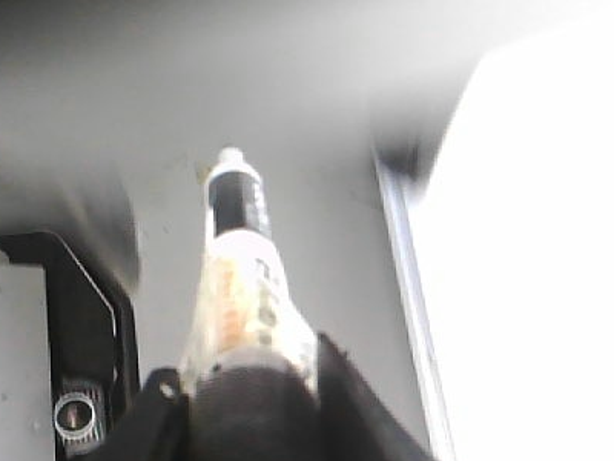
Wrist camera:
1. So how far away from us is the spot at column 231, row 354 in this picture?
~4.4 in.
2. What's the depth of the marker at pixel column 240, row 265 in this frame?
~5.5 in.
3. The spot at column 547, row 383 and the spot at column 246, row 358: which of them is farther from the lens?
The spot at column 547, row 383.
